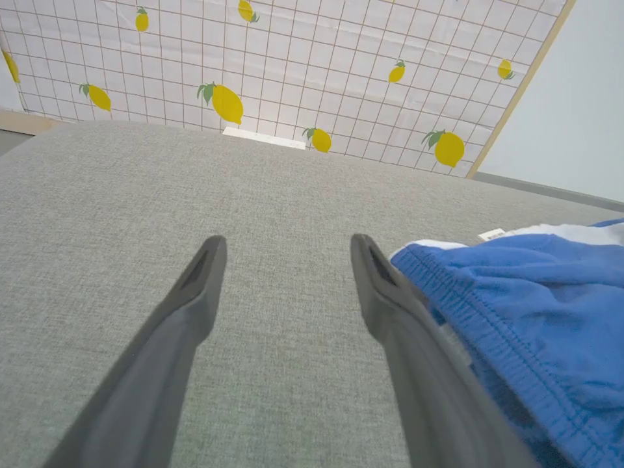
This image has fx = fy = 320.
From where this photo was taken, how far away is the spot at <55, 199>, in centimetres? Roughly is fine. Just the number.
=> 20
Distance to the spot at <444, 193> exceeds distance to the spot at <294, 400> by how much, in centimetres? Roughly is fine. Just the number.
=> 19
camera to the spot at <61, 179> distance pls
I need it in centimetres. Roughly is fine. Just the number.
=> 22
